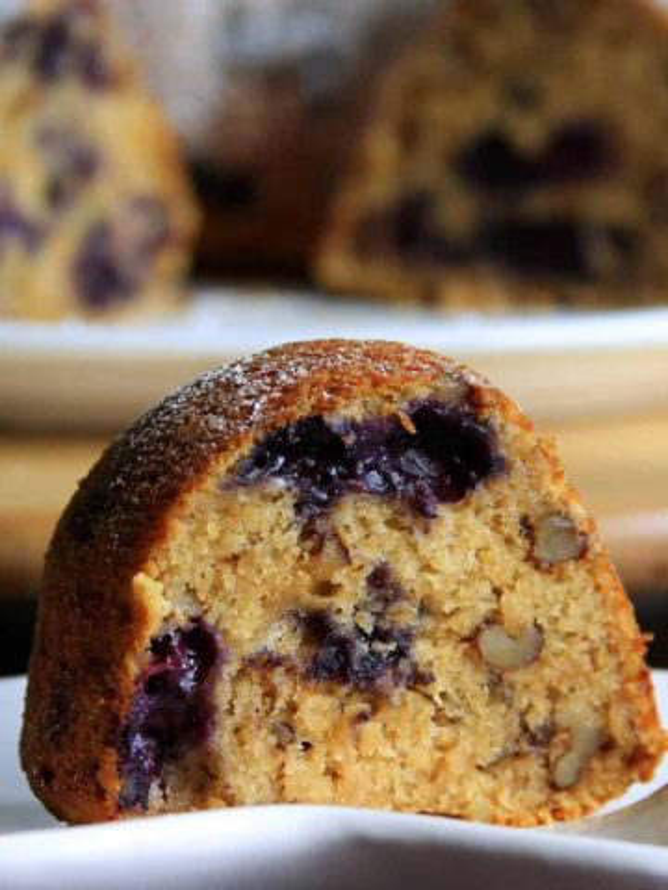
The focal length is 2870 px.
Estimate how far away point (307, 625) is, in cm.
37.9
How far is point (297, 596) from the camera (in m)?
0.38
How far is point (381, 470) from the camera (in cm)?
38.0
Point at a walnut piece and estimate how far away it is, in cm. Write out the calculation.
Pixel: (578, 755)
Endpoints: (557, 787), (594, 724)
Span in the image = √((594 − 557)² + (787 − 724)²) = 73 px
True span ≈ 1.0 cm
Depth = focal length × true span / span in the image = 2870 × 1.0 / 73 = 39.3 cm
